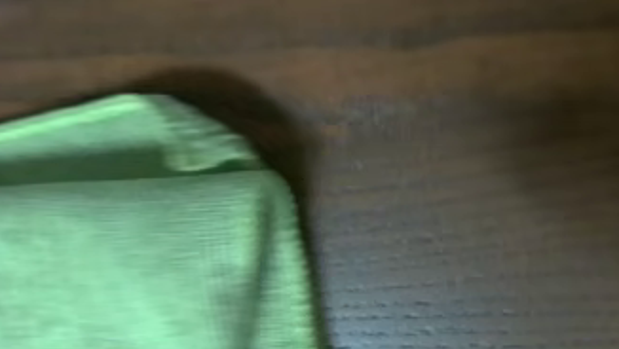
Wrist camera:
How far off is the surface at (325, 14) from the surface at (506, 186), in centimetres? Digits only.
6.5
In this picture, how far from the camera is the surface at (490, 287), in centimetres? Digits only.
15.4
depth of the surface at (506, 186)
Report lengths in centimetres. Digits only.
15.2
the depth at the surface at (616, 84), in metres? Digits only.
0.143
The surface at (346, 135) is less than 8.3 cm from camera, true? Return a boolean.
false
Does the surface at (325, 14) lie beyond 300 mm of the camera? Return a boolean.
false
